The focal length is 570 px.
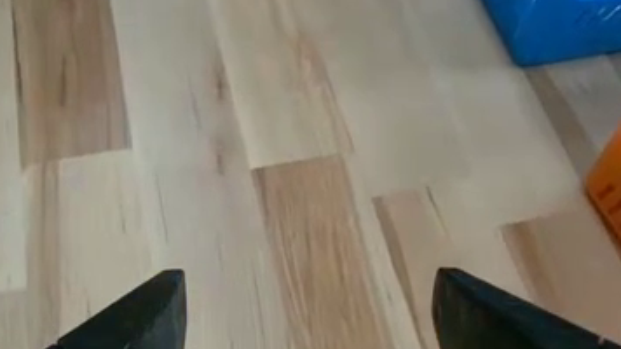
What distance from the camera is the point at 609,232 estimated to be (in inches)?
9.30

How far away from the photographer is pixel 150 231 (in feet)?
0.685

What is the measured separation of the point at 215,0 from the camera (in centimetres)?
26.7

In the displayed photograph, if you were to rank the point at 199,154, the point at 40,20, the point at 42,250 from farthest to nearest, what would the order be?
1. the point at 40,20
2. the point at 199,154
3. the point at 42,250

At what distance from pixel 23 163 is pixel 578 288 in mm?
219

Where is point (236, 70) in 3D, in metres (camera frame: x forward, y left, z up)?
(0.249, 0.033, 0.045)

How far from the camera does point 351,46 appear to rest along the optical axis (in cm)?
26.5

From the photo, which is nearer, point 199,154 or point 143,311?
point 143,311

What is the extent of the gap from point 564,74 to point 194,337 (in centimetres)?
20.4

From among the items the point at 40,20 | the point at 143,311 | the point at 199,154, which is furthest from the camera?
the point at 40,20

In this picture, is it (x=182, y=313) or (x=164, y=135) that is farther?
(x=164, y=135)

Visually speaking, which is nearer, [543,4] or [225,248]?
[225,248]

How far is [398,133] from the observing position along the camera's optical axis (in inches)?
9.68

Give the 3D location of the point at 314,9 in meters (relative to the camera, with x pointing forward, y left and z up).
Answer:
(0.273, -0.002, 0.078)

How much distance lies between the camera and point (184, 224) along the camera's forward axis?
0.212m

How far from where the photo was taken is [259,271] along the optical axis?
208 millimetres

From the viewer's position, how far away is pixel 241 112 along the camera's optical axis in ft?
0.787

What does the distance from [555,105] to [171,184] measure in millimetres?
173

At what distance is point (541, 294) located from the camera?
220 mm

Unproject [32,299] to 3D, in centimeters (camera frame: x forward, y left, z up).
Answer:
(19.1, 9.8, -4.4)

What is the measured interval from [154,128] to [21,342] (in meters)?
0.095

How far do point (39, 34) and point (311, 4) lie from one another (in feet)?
0.409

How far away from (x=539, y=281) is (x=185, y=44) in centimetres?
17.6
